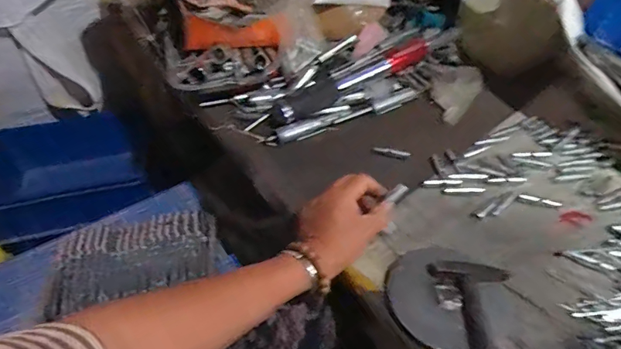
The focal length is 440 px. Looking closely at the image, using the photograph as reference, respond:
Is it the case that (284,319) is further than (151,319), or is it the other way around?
(284,319)

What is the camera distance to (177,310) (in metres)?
0.40

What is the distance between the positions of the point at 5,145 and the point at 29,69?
24.8 cm

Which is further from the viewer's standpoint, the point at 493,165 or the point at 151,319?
the point at 493,165

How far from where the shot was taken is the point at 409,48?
0.77m

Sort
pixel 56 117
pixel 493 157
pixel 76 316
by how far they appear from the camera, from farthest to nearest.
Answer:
1. pixel 56 117
2. pixel 493 157
3. pixel 76 316

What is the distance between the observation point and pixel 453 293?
483 mm

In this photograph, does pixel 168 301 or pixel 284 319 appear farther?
pixel 284 319

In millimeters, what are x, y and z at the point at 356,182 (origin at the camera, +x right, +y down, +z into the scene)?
(55, 9, 525)

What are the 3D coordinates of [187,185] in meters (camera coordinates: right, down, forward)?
(-0.234, 0.021, 0.839)

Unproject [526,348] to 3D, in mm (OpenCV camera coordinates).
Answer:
(213, 172, 443)

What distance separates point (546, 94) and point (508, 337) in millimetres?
473

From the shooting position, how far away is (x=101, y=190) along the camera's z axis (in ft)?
3.46

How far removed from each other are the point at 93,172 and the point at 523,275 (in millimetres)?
1209

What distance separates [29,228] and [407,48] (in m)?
1.01

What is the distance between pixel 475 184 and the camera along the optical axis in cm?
62.7

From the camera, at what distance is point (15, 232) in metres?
1.12

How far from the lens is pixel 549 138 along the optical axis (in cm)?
69.5

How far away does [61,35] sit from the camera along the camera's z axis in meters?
1.14

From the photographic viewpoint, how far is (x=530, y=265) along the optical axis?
53.3 cm

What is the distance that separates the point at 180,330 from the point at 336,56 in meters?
0.54

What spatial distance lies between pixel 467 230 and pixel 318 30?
17.95 inches

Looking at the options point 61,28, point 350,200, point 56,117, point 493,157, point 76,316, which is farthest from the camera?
point 56,117
